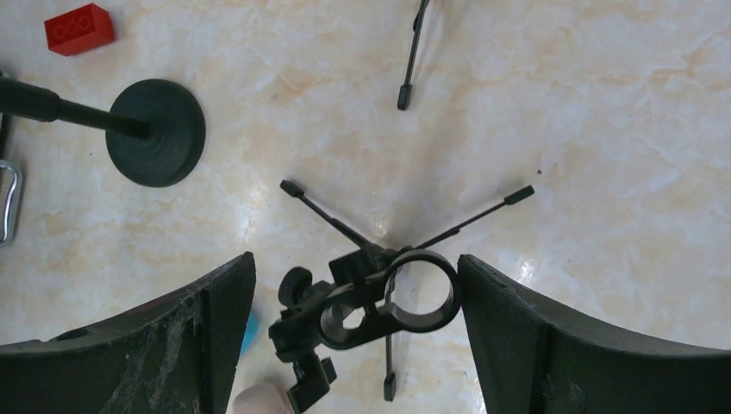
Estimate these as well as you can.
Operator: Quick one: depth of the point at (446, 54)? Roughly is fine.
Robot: 32 cm.
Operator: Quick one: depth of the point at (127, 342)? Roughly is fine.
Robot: 7 cm.
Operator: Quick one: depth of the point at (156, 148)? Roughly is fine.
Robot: 37 cm.
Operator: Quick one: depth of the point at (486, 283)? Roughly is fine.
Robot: 11 cm.
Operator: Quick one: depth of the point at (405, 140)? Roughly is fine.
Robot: 33 cm.
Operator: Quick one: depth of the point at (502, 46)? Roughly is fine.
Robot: 31 cm.
